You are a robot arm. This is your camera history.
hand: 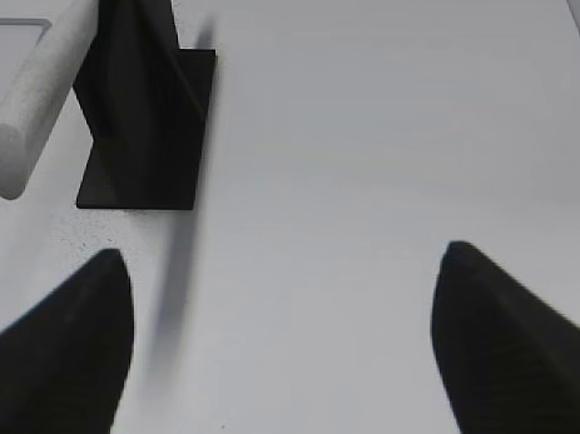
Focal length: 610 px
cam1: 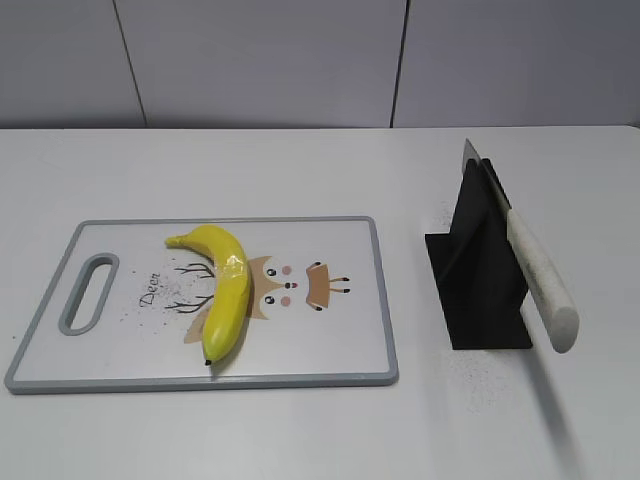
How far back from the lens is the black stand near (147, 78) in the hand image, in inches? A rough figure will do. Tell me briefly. Looks like 15 inches.
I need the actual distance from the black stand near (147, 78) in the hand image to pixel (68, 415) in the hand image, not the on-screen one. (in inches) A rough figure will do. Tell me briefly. Somewhere around 13 inches.
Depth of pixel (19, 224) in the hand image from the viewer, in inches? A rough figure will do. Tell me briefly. The depth is 16 inches.
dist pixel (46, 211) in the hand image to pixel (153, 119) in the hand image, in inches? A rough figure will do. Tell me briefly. About 4 inches apart.
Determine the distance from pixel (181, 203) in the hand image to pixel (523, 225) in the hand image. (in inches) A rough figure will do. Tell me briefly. The distance is about 9 inches.
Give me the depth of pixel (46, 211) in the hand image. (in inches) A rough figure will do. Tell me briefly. It's roughly 16 inches from the lens.
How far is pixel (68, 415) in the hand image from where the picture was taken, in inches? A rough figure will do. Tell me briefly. Around 3 inches.
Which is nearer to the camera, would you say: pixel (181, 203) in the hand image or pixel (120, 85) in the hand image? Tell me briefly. Should be pixel (120, 85) in the hand image.
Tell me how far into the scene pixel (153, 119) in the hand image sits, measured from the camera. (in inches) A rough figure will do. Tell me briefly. Looks like 16 inches.
